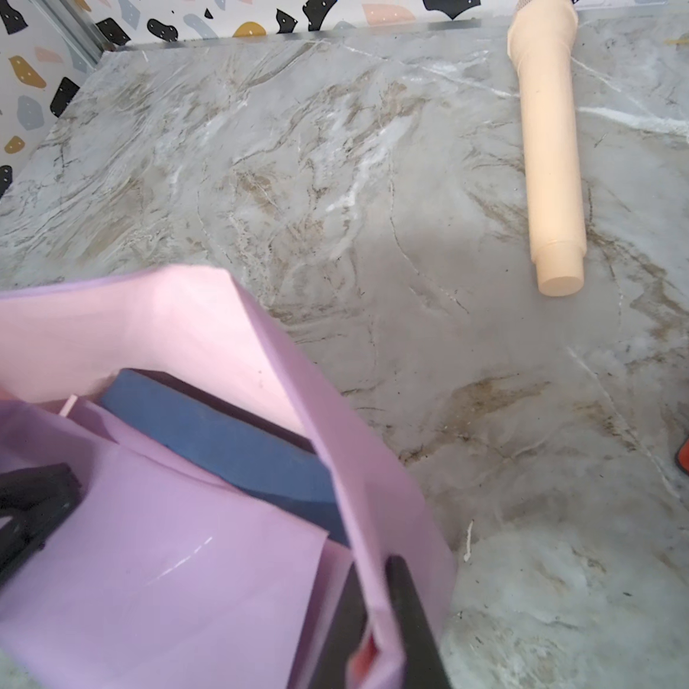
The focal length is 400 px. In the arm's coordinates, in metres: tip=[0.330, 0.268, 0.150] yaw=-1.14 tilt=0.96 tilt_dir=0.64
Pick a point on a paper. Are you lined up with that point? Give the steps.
Paper: at (163, 590)
Going straight down, the gripper lands at: (448, 568)
Gap right in the image ~ -0.061 m
Gap up in the image ~ -0.003 m
Image right, in the arm's axes = (cos(yaw), sin(yaw)) = (cos(-1.14), sin(-1.14)) = (0.418, -0.909)
Image up, in the arm's axes = (-sin(yaw), cos(yaw)) = (0.909, 0.418)
Move = gap right * image right + gap up * image up = -0.061 * (0.418, -0.909) + (-0.003) * (0.909, 0.418) = (-0.028, 0.054) m
Target = tip + move = (0.330, 0.268) + (-0.028, 0.054) = (0.302, 0.322) m
Distance to move = sqrt((-0.028)**2 + 0.054**2) = 0.061 m
Lined up (within 0.02 m)? 0.061 >= 0.02, so no
